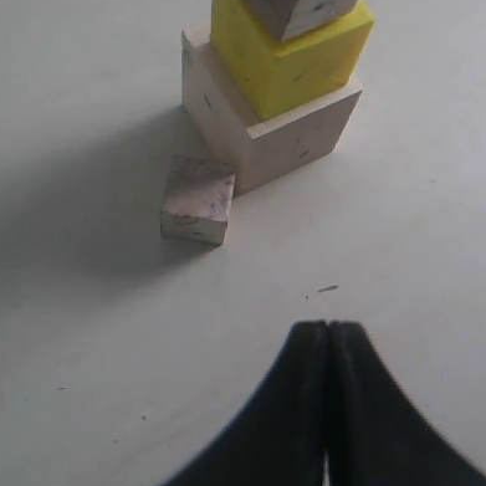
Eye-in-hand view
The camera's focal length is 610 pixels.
Question: Suppose something hits the small cube located at [198, 195] on the side next to the yellow cube located at [281, 76]. Does the small cube located at [198, 195] move left or right in the image?
Answer: Left

Question: Would 'it's to the right of the small cube located at [198, 195]' be a correct hint for locating the yellow cube located at [281, 76] in this photo?
Answer: Yes

